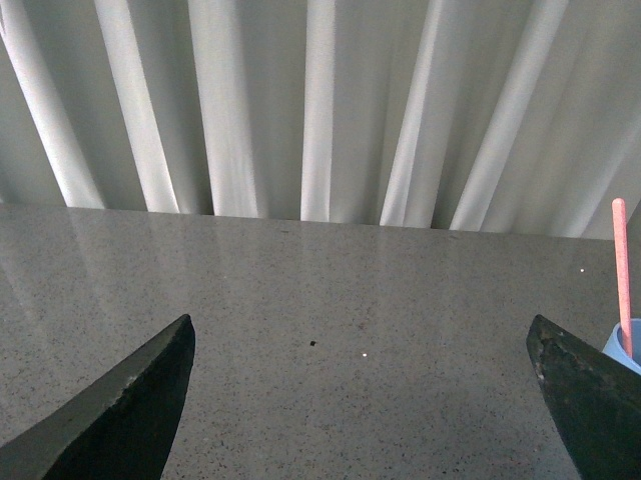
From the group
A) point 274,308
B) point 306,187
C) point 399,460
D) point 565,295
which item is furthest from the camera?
point 306,187

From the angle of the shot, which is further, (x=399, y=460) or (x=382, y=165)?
(x=382, y=165)

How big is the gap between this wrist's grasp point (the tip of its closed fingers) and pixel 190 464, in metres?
0.303

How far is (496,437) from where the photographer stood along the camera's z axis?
0.360 metres

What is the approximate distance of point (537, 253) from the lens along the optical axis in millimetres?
624

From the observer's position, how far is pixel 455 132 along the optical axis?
1.996ft

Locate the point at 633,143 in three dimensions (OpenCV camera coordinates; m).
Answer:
(0.443, -0.145, 0.560)

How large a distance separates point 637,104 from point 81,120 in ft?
2.685

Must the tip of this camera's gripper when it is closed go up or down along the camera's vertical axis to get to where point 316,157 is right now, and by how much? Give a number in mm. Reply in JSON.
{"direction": "up", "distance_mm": 155}

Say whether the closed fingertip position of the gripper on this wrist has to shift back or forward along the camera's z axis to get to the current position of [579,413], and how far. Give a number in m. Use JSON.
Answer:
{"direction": "back", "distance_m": 0.020}

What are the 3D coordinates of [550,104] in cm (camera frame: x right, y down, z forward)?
(32.3, -19.9, 55.6)

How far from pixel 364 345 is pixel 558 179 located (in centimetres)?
44.0

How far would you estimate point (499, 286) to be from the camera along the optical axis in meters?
0.549

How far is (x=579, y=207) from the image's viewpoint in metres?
0.642

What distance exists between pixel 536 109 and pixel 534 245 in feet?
0.703

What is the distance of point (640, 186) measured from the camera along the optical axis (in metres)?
0.603

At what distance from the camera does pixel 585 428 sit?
81mm

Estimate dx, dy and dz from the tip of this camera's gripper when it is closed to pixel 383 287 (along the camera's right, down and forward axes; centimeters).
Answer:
(7.6, 3.5, 43.8)

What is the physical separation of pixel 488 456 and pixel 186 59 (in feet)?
2.022

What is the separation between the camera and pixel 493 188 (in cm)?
62.5

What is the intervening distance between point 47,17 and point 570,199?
83.1cm

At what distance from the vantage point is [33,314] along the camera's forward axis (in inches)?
18.67

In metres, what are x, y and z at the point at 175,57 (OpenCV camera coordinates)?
(-0.211, -0.275, 0.579)

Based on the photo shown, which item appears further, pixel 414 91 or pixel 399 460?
pixel 414 91

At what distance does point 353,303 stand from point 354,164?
238mm

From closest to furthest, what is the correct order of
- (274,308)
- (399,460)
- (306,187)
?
(399,460) → (274,308) → (306,187)

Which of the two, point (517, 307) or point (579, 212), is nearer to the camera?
point (517, 307)
